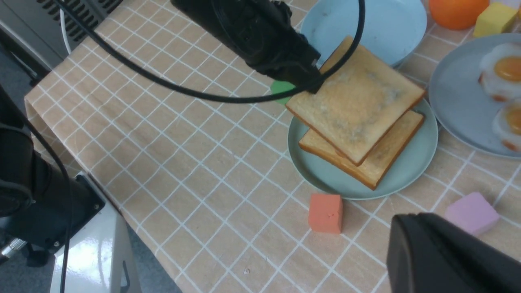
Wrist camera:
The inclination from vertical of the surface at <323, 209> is 88 deg.
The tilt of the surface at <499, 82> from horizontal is 1 deg.
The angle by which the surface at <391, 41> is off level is 0 deg.
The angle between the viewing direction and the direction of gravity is 35 deg.
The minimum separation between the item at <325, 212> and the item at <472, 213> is 105 millimeters.
